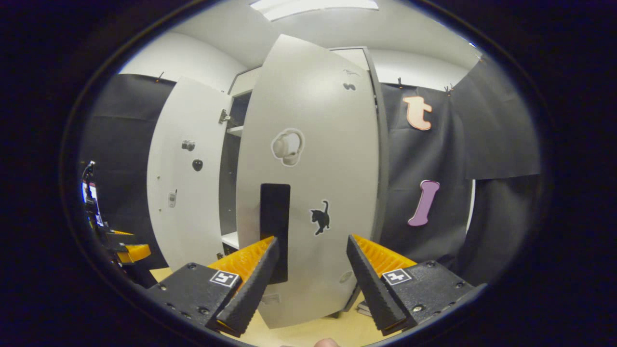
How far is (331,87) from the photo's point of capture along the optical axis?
233mm

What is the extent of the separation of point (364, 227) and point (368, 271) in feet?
0.704

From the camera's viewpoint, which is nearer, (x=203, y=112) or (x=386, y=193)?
(x=386, y=193)

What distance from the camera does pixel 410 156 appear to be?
0.686m

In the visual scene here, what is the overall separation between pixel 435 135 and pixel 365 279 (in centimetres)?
94.1

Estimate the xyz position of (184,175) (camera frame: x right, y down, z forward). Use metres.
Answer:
(-0.406, -0.004, 0.375)

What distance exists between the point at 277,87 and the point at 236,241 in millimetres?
542

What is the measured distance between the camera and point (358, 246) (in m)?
0.122

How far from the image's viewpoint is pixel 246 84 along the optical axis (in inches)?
18.30

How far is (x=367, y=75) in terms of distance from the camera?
0.294 meters

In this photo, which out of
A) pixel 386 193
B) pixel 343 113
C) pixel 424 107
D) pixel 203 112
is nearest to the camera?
pixel 343 113

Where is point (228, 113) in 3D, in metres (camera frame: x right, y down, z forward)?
(-0.318, -0.281, 0.498)

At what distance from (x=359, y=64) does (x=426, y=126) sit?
637 mm

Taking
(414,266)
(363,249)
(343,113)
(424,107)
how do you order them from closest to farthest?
(414,266) → (363,249) → (343,113) → (424,107)

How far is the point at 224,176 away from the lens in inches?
20.54

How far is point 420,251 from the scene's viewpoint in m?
0.632

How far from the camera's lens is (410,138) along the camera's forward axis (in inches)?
27.06

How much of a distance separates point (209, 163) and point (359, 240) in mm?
528

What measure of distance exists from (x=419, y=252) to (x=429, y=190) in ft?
1.418

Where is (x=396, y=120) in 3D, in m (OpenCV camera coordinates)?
(0.506, -0.369, 0.724)

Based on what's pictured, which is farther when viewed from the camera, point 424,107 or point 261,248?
point 424,107

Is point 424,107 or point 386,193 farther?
point 424,107

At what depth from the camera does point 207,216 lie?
44.7 cm
